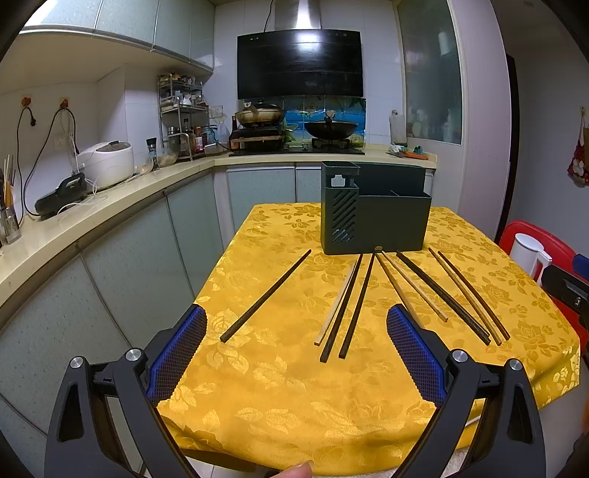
[request] Is the spot at column 414, row 192 at less than 800 mm from the camera?
[reply] yes
[request] Distance, the spot at column 200, row 226 to the spot at column 482, row 188? Use millimetres.
[reply] distance from the spot at column 200, row 226 to the spot at column 482, row 188 is roughly 1363 mm
[request] Let me know how far beyond the spot at column 469, row 277 the spot at column 286, row 133 sits along the viewing direction. Use millimetres.
[reply] Compared with the spot at column 469, row 277, the spot at column 286, row 133 is farther from the lens by 1224 mm.
[request] how much farther is the spot at column 200, row 226 compared to the spot at column 110, row 284
Use millimetres.
[reply] From the viewpoint, the spot at column 200, row 226 is farther than the spot at column 110, row 284 by approximately 587 mm.
[request] Please compare the spot at column 482, row 188 and the spot at column 367, row 276 and say which is nearer to the camera.
[reply] Looking at the spot at column 482, row 188 and the spot at column 367, row 276, the camera sits closer to the spot at column 367, row 276.
